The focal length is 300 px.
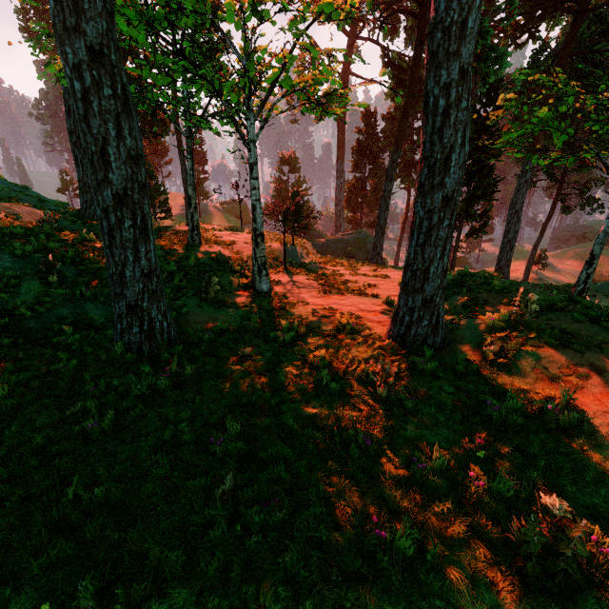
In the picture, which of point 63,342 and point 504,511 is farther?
point 63,342

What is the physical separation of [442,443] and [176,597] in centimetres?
375

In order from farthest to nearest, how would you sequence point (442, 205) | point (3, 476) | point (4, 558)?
point (442, 205), point (3, 476), point (4, 558)

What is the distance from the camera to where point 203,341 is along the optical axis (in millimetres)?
7359

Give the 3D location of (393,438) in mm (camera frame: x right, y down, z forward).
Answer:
(1364, 2050, 4668)

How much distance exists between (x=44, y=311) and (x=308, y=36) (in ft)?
27.8

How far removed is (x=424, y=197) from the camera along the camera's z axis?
20.2ft

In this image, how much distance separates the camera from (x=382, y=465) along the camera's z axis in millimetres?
4133

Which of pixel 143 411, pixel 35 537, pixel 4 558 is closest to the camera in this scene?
pixel 4 558

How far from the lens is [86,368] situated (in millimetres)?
6254

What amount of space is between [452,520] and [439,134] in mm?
6130

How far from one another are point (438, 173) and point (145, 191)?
223 inches

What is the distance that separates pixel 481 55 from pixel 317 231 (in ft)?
89.9

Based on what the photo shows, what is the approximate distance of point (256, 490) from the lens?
378 centimetres

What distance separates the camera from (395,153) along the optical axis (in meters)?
19.3

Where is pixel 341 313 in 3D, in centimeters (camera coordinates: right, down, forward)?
(111, 27, 921)

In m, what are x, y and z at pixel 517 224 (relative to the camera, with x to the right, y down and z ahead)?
(16.03, -6.06, 22.95)

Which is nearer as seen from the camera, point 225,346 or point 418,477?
point 418,477

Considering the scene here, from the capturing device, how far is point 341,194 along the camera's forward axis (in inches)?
1636

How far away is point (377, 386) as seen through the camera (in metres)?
5.36

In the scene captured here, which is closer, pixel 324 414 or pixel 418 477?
pixel 418 477

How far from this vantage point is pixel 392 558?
3.12 m

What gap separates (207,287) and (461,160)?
24.9ft
